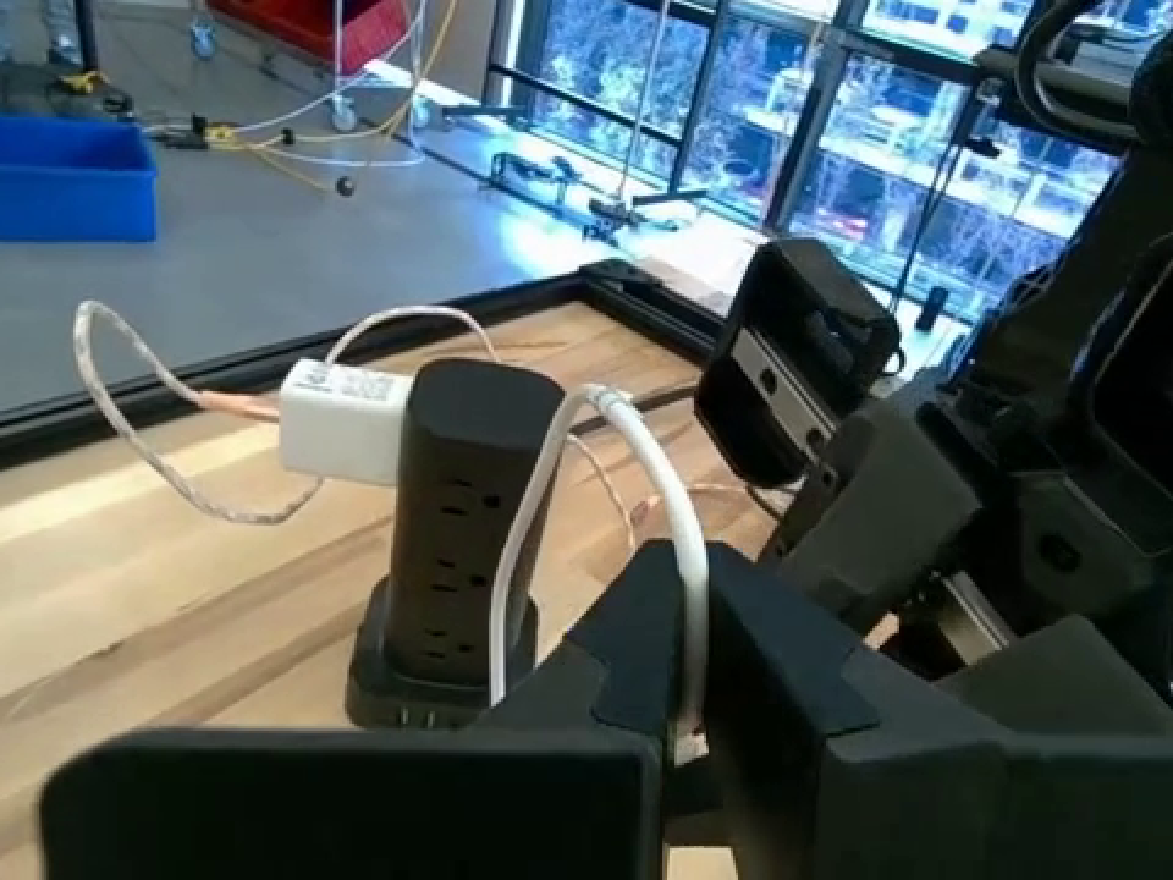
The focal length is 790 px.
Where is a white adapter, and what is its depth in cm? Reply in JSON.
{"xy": [345, 421], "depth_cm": 30.2}
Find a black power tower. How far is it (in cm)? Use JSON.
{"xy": [455, 551], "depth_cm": 30.6}
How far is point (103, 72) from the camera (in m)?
3.590
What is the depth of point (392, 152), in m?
3.752
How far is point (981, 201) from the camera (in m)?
2.945
